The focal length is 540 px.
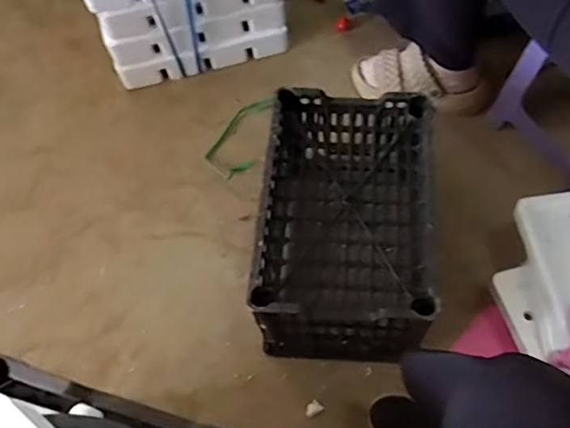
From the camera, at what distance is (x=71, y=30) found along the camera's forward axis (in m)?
1.30

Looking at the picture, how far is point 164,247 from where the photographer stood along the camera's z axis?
0.98 meters

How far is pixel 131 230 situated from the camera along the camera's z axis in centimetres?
99.9

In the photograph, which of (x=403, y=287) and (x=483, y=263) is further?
(x=483, y=263)

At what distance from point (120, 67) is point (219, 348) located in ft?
2.03

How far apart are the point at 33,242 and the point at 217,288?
33.6cm

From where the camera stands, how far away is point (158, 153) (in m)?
1.09

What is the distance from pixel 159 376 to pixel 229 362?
110mm

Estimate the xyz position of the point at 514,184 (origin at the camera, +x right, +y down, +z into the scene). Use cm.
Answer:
(43.6, -5.7, 98.8)

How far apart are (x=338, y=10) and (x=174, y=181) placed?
57.0 centimetres

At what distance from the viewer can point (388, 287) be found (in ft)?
2.30

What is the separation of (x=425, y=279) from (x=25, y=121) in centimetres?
88.6

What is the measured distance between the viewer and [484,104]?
103.6 centimetres

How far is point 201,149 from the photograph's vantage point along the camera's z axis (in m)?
1.07

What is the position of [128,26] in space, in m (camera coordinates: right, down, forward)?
(-0.291, -0.353, 1.066)

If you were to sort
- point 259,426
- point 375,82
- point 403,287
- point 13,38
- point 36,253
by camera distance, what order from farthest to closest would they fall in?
point 13,38
point 375,82
point 36,253
point 259,426
point 403,287

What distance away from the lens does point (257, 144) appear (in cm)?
106.3

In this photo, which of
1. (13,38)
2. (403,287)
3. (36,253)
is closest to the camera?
(403,287)

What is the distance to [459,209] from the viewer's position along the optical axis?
3.519ft

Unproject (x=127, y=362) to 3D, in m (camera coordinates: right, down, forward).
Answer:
(-0.247, 0.236, 0.878)

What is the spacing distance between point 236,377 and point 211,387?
0.04 m

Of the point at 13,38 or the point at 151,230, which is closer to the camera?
the point at 151,230
